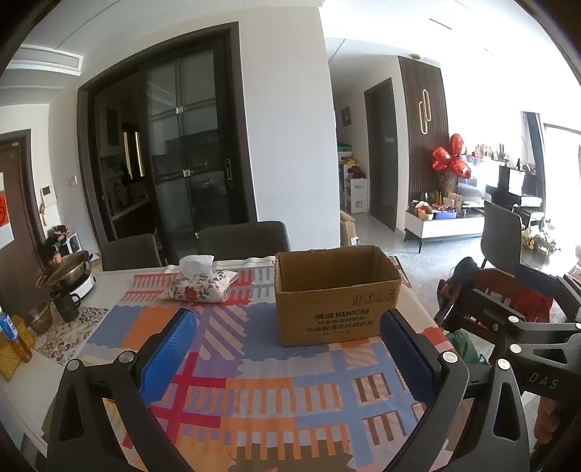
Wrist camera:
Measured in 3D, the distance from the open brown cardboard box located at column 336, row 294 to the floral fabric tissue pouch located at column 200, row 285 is 38.9 cm.
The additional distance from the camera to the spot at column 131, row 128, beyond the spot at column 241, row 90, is 143.7 cm.
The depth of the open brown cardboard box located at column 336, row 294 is 36.5 cm.
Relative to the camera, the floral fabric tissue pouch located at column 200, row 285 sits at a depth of 57.9 cm.
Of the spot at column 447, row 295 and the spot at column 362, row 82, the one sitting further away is the spot at column 362, row 82.
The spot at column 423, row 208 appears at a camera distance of 207.3 cm.
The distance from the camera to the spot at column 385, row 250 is 236.4 cm.
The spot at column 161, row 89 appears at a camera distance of 117.9 cm.
